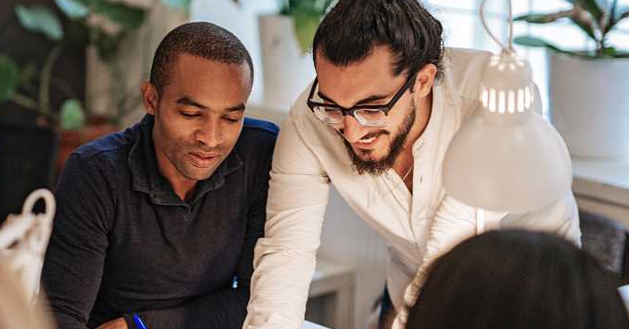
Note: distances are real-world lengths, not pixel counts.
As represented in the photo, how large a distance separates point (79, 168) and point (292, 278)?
1.53ft

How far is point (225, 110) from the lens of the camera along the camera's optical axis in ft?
6.95

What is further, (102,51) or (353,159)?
(102,51)

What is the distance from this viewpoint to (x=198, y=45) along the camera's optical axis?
214 cm

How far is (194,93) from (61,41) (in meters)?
2.41

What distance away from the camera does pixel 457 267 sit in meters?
1.02

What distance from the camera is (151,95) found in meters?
2.22

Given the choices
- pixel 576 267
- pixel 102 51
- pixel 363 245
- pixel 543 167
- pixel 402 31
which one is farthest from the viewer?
pixel 102 51

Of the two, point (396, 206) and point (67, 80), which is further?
point (67, 80)

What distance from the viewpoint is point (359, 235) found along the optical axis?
3.51 m

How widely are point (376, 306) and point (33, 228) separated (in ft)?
5.87

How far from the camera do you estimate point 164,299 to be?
2.21 metres

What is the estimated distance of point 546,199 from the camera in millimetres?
1555

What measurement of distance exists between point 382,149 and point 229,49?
0.35m

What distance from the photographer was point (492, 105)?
1.56 m

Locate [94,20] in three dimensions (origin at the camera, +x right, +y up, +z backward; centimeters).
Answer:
(-81, 54, -415)

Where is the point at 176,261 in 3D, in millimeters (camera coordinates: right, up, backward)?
(-270, -190, -2212)

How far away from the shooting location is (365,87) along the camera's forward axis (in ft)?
6.52

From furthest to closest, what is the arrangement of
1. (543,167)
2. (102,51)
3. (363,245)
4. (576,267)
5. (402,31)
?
1. (102,51)
2. (363,245)
3. (402,31)
4. (543,167)
5. (576,267)

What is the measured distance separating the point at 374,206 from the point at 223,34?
441 mm

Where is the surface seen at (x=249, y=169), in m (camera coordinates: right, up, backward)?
(-0.13, -0.01, -2.29)

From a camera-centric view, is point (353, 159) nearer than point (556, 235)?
No

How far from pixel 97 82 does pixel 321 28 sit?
101 inches
